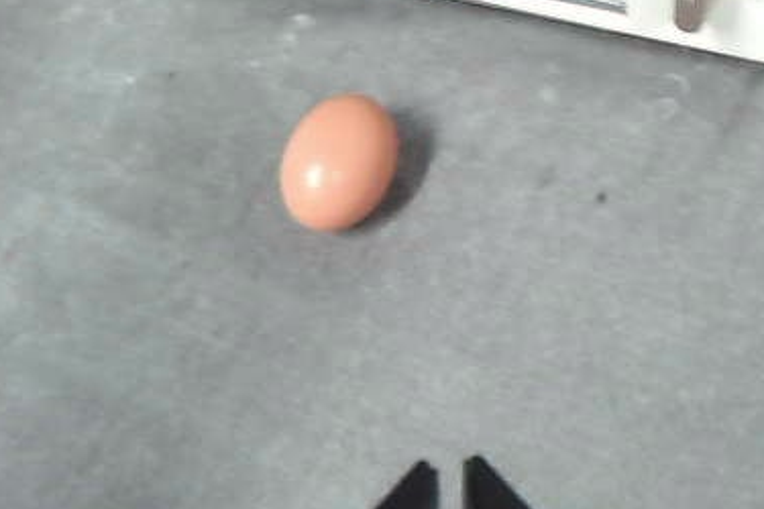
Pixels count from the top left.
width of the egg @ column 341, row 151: 43 mm
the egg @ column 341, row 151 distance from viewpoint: 352 mm
